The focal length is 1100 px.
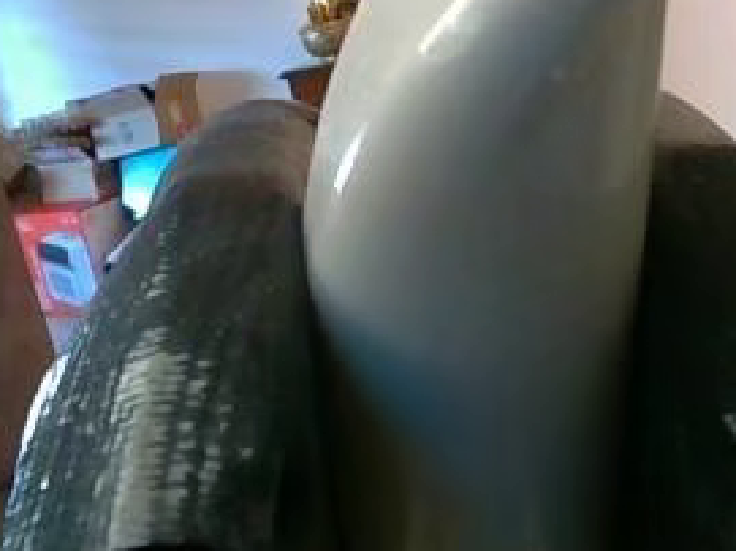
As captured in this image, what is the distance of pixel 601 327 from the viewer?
6.6 centimetres

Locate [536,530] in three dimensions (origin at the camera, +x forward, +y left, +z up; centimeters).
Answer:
(7.3, -1.0, -1.6)

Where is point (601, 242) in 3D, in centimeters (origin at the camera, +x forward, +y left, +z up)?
(6.3, -1.3, 0.2)

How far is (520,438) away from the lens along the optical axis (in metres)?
0.07

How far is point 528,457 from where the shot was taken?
0.07 m

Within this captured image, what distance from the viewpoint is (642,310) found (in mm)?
69

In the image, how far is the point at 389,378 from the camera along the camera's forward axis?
6.6 cm

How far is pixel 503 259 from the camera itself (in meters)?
0.06

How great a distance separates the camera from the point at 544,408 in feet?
0.22

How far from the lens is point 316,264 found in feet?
0.22

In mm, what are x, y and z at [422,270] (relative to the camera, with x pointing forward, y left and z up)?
(62, -3, 0)

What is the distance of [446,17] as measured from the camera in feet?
0.19
